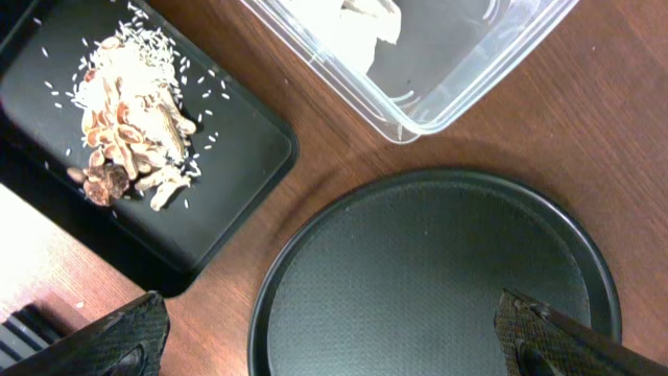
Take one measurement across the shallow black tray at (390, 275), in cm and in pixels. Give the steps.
Actual span ≈ 32.6 cm
Opposite edges: (268, 273), (609, 273)
Span in pixels = 609 − 268 = 341 px
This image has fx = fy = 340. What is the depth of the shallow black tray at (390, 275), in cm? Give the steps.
Distance from the camera = focal length × actual span / span in pixels = 340 × 32.6 / 341 = 32.5 cm
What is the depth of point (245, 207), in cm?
31.8
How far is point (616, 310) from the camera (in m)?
0.328
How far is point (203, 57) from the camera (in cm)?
29.4
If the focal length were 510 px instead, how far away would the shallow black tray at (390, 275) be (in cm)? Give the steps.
Distance from the camera = focal length × actual span / span in pixels = 510 × 32.6 / 341 = 48.8 cm
